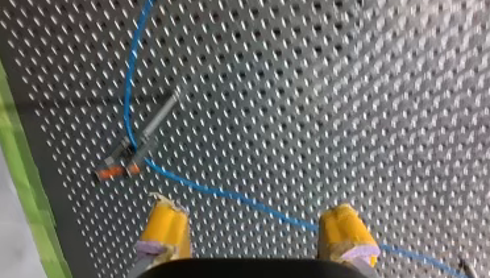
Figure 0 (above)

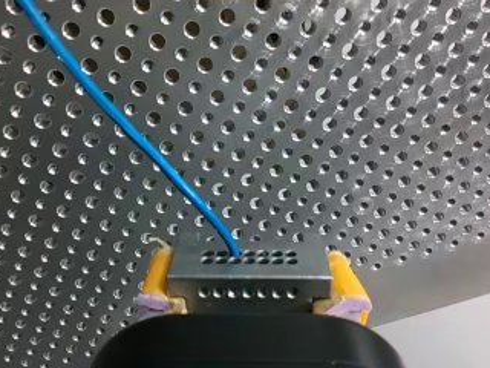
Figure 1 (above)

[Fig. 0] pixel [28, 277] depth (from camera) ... 624 mm
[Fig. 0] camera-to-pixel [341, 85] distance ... 414 mm
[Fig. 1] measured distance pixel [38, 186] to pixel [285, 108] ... 162 mm
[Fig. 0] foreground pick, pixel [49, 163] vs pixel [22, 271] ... Pixel [49, 163]
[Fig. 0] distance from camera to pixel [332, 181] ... 466 mm
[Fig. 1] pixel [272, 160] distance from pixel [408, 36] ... 106 mm
